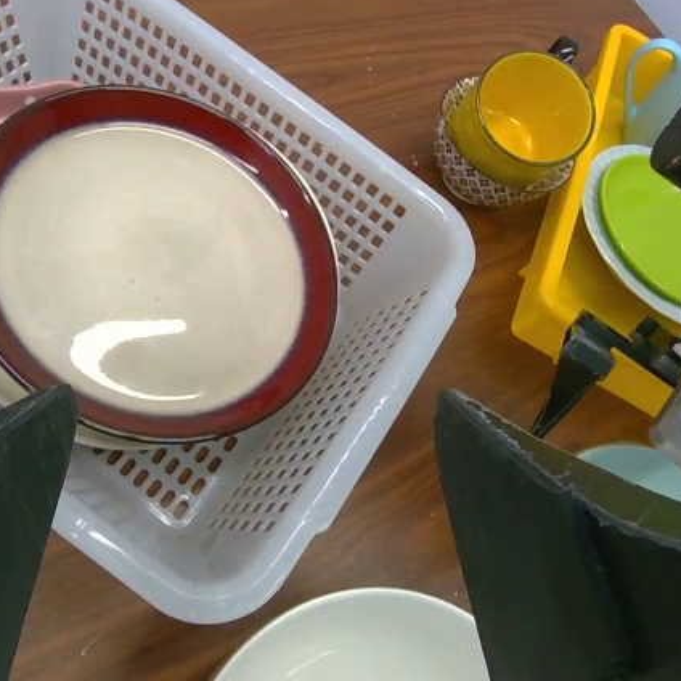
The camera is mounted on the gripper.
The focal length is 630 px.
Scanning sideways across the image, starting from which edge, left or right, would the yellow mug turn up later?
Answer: left
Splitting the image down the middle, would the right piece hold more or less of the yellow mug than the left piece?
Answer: more
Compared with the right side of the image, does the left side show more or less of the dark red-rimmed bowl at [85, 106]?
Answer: more
